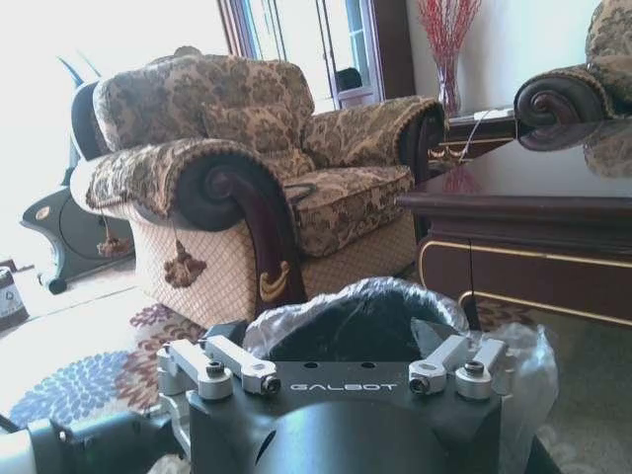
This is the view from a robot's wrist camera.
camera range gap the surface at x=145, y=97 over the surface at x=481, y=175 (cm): 59
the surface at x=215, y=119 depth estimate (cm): 145
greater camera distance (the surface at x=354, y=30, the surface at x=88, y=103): surface at x=354, y=30
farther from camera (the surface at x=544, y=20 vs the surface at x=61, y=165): surface at x=61, y=165
